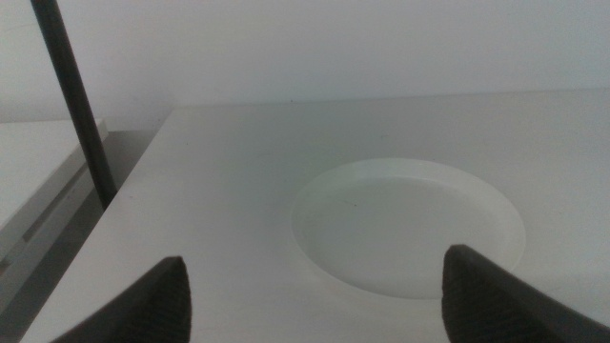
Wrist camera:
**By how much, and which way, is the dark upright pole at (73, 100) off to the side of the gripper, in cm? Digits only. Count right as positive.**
-21.0

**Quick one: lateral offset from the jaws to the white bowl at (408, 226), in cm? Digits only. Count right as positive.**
+8.7

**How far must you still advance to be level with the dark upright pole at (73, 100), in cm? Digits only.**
28.6

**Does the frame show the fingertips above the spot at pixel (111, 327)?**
yes

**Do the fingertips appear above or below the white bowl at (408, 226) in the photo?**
below

